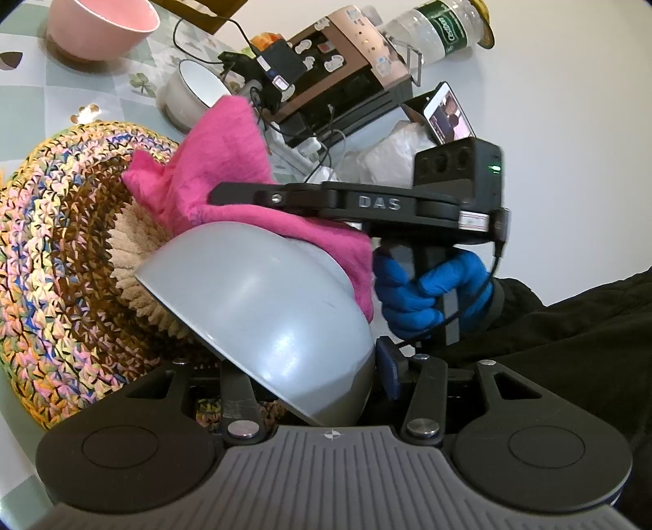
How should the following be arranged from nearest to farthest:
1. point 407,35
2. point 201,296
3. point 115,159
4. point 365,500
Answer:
point 365,500, point 201,296, point 115,159, point 407,35

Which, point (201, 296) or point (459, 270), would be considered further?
point (459, 270)

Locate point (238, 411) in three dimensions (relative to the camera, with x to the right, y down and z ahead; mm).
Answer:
(-23, 34, 64)

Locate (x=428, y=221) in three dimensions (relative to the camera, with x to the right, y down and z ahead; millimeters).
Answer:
(53, -26, 168)

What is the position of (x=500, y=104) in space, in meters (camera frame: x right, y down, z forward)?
(0.481, -0.474, 0.703)

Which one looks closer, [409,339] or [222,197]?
[222,197]

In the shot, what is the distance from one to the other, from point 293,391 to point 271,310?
1.07 inches

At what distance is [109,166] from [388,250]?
0.25 meters

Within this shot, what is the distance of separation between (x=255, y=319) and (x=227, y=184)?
115 millimetres

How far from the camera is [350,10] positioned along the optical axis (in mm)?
585

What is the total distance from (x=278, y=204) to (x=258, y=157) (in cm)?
4.2

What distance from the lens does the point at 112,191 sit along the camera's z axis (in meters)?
0.20

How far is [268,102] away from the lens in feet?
1.88

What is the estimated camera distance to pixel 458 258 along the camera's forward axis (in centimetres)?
22.0

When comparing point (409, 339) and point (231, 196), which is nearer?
point (231, 196)

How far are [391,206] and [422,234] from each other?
0.04 meters

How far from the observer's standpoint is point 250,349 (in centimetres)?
8.8

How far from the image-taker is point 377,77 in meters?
0.62

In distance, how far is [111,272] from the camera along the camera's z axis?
171 mm

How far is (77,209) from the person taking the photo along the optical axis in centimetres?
15.9

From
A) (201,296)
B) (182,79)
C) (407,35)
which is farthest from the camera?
(407,35)

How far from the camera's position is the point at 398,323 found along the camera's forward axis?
236 mm

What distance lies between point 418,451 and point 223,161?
188 mm
